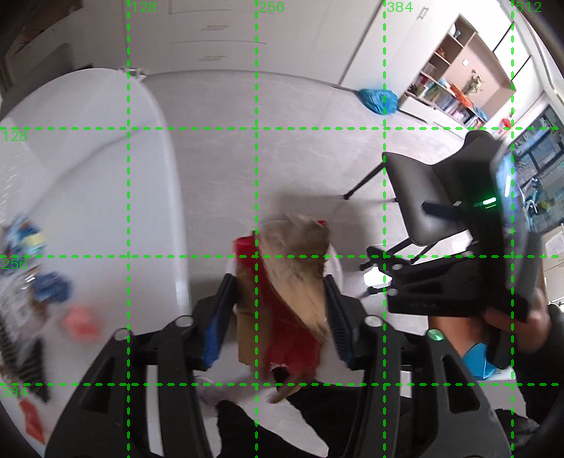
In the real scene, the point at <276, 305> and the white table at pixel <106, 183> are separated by 0.253 m, point to point.
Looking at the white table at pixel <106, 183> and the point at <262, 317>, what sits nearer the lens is the point at <262, 317>.
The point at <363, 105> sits 1.748 m from the camera.
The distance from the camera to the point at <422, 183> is 0.804 m.
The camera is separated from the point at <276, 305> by 0.102 m.
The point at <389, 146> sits 1.578 m from the camera.
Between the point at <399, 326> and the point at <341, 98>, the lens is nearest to the point at <399, 326>.
